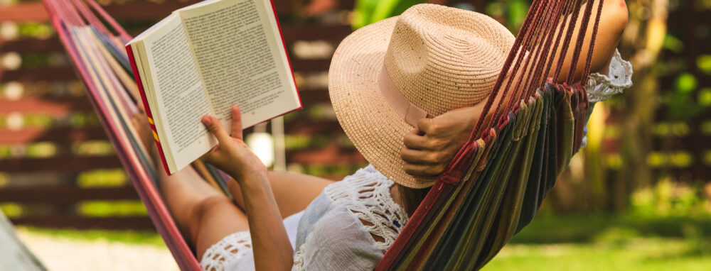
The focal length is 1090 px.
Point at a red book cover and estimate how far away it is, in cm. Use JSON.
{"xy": [146, 106], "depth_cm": 158.5}
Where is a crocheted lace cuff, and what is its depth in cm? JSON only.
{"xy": [610, 80], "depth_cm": 159.6}
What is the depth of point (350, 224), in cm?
157.6
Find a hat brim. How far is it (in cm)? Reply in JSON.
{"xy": [370, 101], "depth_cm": 157.3}
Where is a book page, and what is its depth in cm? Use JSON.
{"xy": [177, 94], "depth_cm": 163.1}
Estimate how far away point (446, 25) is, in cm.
158.4
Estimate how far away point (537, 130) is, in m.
1.537
